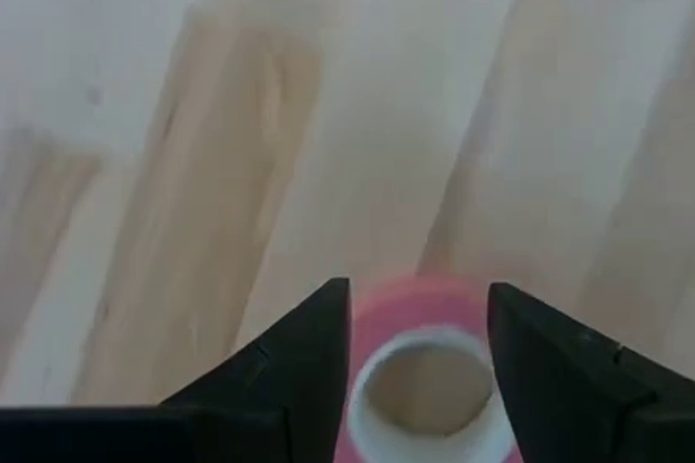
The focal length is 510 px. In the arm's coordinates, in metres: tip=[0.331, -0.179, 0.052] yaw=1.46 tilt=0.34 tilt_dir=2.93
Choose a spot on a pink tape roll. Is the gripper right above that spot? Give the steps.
Pink tape roll: at (423, 312)
Spot straight below the gripper: (404, 277)
Gap right in the picture ≈ 0.006 m
Gap up in the picture ≈ -0.010 m
Picture right, in the arm's axes = (cos(yaw), sin(yaw)) = (cos(1.46), sin(1.46)) = (0.111, 0.994)
Picture up, in the arm's axes = (-sin(yaw), cos(yaw)) = (-0.994, 0.111)
Move = gap right × picture right + gap up × picture up = 0.006 × (0.111, 0.994) + (-0.010) × (-0.994, 0.111) = (0.011, 0.005) m
New position = tip + move = (0.331, -0.179) + (0.011, 0.005) = (0.342, -0.174) m
Distance to move = √(0.011² + 0.005²) = 0.012 m
Lined up (within 0.02 m)? 0.012 < 0.02, so yes
